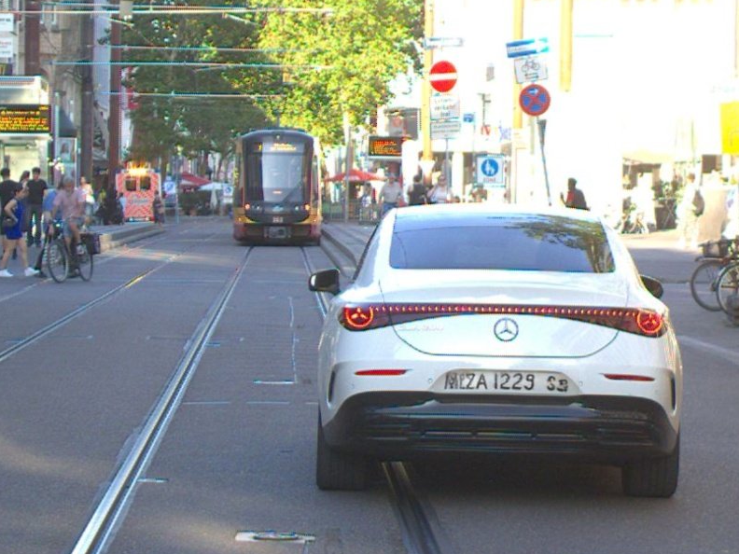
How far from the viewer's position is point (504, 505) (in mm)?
15797

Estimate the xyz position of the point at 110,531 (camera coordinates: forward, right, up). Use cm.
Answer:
(1440, -117, -113)

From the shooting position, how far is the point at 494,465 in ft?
49.4

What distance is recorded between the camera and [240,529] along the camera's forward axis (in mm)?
14441

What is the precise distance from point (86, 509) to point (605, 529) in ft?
8.19

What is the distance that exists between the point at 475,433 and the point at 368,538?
1.01m

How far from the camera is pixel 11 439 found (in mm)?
19398

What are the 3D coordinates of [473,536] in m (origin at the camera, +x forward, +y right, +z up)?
(14.66, 0.48, -1.18)

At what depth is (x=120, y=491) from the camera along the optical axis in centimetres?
1622

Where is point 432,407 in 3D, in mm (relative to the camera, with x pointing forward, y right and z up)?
(14901, 295, -602)

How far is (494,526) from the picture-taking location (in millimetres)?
14828

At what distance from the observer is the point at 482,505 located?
15.7m

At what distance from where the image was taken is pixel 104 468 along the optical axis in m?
17.5

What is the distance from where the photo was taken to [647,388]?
1496cm

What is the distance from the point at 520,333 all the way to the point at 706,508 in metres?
1.53
